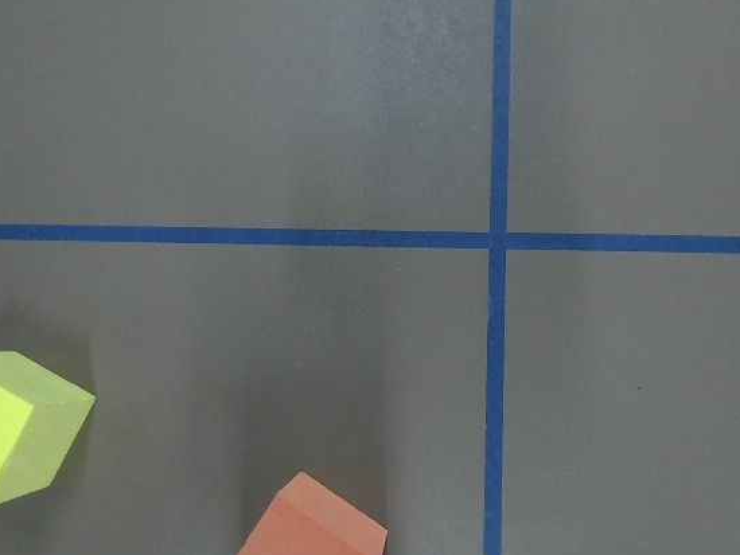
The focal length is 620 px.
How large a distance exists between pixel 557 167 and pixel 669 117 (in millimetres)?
72

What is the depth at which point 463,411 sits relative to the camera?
35.8 centimetres

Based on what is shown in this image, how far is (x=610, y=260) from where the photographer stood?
36.0cm

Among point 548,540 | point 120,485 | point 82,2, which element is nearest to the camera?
point 548,540

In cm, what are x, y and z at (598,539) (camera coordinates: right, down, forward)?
(12.9, 14.8, 34.5)

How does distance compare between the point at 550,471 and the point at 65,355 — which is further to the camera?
the point at 65,355

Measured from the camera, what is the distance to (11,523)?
374 millimetres

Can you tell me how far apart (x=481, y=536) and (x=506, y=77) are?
271 millimetres

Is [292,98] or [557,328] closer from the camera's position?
[557,328]

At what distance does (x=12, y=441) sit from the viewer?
322mm

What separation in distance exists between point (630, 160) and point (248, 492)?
0.979 feet

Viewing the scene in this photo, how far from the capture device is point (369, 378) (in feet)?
1.197

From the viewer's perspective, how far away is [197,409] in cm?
37.1

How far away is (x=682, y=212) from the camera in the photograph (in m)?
0.359

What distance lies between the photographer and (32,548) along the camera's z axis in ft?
1.216

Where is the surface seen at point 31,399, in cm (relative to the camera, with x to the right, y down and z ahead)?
(-17.8, 6.5, 32.8)

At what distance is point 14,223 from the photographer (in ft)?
1.291

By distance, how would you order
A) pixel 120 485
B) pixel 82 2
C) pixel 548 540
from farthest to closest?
pixel 82 2, pixel 120 485, pixel 548 540

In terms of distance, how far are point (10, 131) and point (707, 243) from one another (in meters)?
0.432

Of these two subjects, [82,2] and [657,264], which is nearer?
[657,264]

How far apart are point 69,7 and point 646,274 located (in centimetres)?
39.6

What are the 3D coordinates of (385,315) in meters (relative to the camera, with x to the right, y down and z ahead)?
(0.009, 0.022, 0.368)

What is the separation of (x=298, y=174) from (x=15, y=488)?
23.9 cm
